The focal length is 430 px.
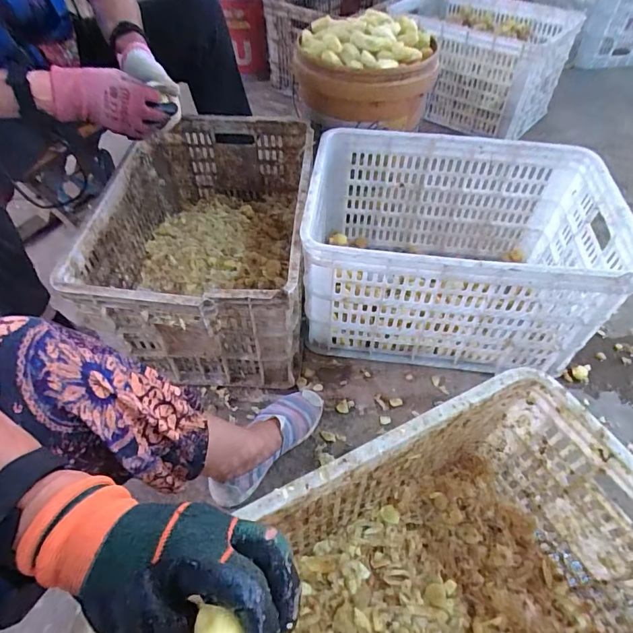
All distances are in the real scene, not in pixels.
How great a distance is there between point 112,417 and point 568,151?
896 millimetres

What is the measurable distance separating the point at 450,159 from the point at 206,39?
536 mm

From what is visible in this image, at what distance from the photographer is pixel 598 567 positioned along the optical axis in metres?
0.511

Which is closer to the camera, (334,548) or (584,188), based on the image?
(334,548)

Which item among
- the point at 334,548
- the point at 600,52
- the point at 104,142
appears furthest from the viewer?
the point at 600,52

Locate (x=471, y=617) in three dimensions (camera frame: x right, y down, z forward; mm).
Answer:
(193, 375, 531)

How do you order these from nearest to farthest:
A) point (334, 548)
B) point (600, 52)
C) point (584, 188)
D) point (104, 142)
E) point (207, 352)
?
point (334, 548), point (207, 352), point (584, 188), point (104, 142), point (600, 52)

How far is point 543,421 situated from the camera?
50.7 centimetres

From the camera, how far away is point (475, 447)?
632 millimetres

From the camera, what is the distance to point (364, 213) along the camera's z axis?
99.5 centimetres

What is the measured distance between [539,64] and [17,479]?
1511 millimetres

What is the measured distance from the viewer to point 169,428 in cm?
45.7

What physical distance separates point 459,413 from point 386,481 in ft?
0.439

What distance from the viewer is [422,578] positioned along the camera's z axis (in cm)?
56.0

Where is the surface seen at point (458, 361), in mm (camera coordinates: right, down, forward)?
(276, 88, 825)

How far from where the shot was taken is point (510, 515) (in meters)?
0.609

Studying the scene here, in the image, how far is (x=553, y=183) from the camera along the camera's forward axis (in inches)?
34.29

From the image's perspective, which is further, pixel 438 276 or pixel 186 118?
pixel 186 118

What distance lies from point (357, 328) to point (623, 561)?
475mm

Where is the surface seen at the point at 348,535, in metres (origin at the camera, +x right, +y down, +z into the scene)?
(0.044, 0.303, 0.589)

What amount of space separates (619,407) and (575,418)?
1.420 feet

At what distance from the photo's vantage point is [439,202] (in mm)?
938

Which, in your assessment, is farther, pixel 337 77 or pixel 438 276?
pixel 337 77
